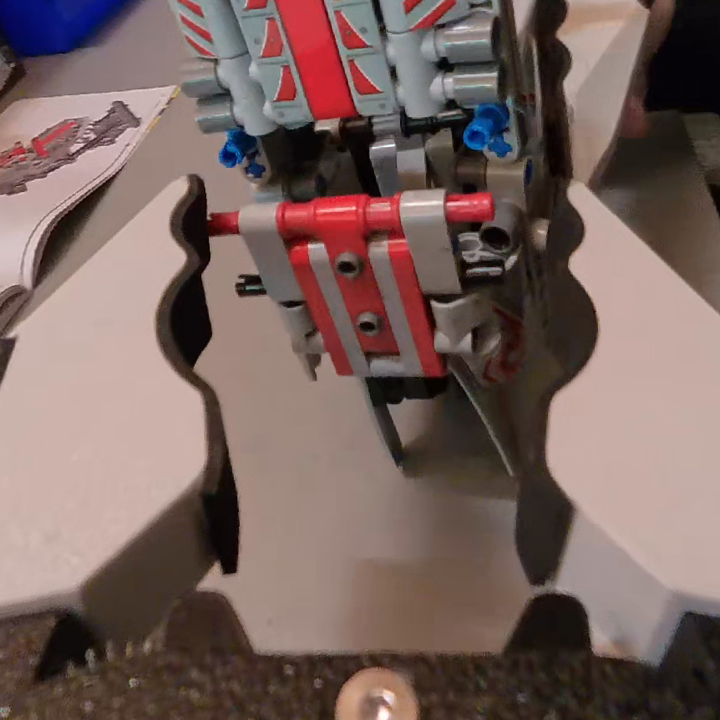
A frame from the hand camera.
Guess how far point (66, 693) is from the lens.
around 2.2 in
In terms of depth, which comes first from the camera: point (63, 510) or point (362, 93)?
point (63, 510)
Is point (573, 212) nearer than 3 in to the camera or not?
no
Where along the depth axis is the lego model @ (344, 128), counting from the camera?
around 5.1 in
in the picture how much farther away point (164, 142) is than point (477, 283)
around 10.1 in
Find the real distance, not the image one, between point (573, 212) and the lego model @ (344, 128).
around 1.9 in
